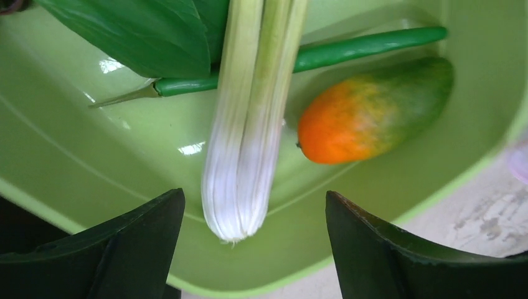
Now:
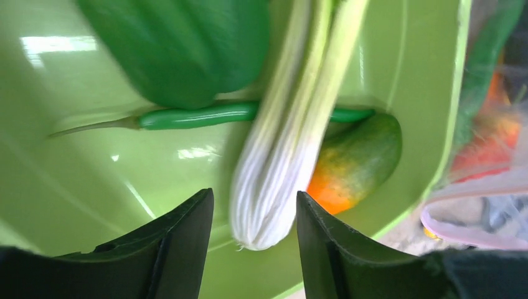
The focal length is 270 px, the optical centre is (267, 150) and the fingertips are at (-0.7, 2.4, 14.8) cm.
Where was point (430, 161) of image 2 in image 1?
[510, 85]
